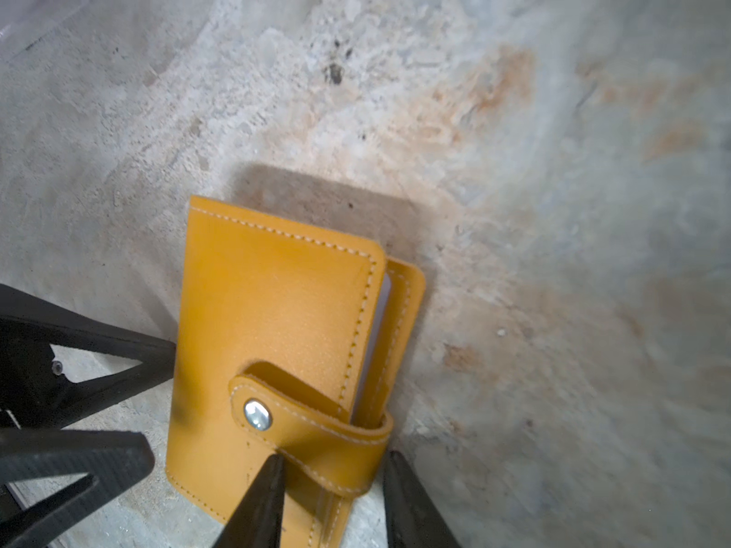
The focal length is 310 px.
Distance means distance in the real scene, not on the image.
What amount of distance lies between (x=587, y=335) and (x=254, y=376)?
0.085m

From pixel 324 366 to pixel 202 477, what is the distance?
7.2cm

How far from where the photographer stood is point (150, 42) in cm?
12.3

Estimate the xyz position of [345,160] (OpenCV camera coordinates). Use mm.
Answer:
(-7, -32, 95)

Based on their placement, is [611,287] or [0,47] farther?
[0,47]

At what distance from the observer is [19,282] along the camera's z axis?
192 millimetres

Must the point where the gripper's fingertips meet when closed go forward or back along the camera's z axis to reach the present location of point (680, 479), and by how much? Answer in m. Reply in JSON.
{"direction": "back", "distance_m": 0.019}

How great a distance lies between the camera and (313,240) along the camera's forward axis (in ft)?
0.258

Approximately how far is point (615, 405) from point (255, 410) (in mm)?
88

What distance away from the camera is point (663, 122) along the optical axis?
7.0 cm

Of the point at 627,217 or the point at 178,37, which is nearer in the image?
the point at 627,217

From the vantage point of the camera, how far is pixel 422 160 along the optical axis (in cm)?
8.7

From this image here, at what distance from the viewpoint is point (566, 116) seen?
0.246ft

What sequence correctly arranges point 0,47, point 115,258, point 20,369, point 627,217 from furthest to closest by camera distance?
point 0,47
point 115,258
point 20,369
point 627,217

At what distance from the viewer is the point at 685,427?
7.0 centimetres

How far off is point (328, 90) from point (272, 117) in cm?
2.1

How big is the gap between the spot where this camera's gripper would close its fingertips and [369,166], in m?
0.086

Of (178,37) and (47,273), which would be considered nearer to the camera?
(178,37)

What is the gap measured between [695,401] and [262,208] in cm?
11.9

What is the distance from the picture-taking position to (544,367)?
0.257 feet

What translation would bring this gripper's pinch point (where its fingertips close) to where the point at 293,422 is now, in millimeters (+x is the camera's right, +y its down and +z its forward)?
(-8, -18, -9)

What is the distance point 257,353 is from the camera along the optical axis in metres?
0.088

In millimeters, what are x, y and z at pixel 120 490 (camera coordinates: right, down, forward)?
(-78, 64, 85)

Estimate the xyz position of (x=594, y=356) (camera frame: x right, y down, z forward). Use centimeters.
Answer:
(5.1, 1.8, 7.5)

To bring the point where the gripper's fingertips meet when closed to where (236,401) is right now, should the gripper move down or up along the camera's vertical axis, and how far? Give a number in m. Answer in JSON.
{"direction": "up", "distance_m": 0.020}

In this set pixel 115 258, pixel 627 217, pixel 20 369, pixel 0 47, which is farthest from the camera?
pixel 0 47

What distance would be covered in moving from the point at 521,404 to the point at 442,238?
44mm
